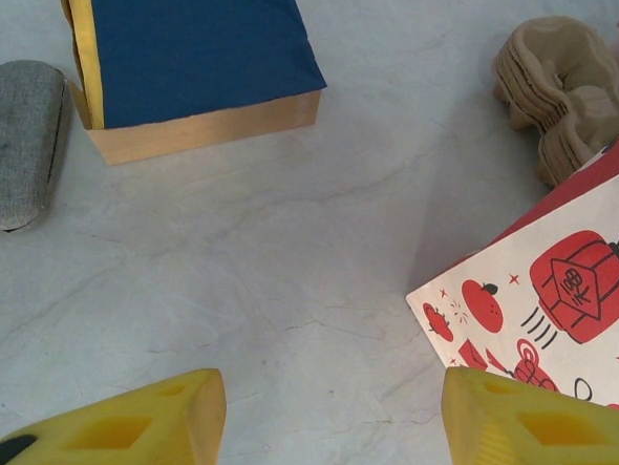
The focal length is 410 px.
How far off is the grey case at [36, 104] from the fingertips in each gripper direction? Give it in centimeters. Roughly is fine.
Shift 25 centimeters left, 2 centimeters up and 30 centimeters forward.

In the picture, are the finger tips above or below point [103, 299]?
In the picture, the finger tips are below point [103, 299].

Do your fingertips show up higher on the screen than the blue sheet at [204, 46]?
No.

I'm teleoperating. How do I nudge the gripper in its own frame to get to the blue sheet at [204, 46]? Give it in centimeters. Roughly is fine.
Travel 12 centimeters left, 6 centimeters up and 37 centimeters forward.

